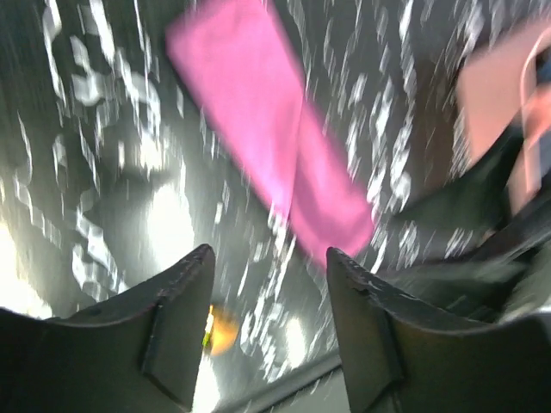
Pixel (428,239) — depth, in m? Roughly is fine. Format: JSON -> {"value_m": 0.46}
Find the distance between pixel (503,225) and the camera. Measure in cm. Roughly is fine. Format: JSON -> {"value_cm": 24}
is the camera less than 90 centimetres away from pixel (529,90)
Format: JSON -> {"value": true}
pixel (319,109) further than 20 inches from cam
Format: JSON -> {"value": false}
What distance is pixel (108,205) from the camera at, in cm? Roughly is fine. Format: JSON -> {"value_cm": 25}
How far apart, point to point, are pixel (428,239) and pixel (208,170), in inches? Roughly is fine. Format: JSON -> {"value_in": 13}
